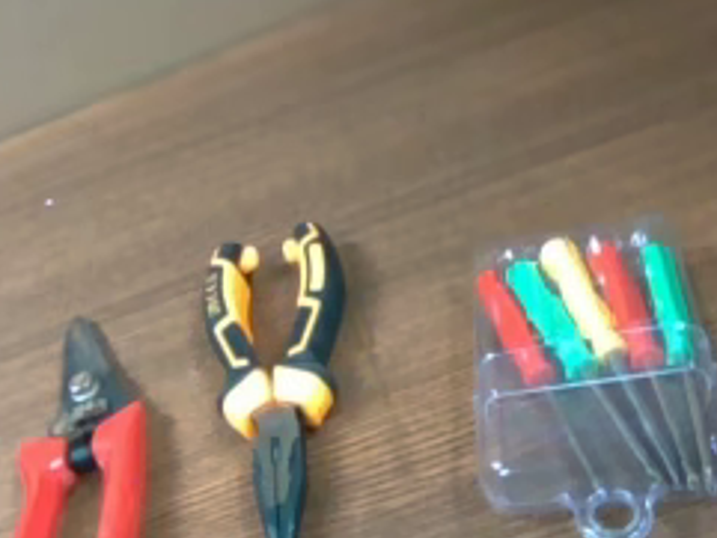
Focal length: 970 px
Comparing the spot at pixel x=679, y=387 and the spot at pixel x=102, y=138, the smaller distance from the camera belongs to the spot at pixel x=679, y=387.
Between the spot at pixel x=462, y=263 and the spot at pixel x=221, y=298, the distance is 3.8 inches.
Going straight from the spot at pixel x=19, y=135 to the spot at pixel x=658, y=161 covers 15.3 inches.
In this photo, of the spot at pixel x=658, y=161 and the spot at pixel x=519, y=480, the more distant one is the spot at pixel x=658, y=161.
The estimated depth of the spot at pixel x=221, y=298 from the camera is 14.9 inches.
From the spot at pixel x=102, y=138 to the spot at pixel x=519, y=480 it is 14.0 inches.
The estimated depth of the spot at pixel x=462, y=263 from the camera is 15.2 inches.
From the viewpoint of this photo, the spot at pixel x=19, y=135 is 23.4 inches away.
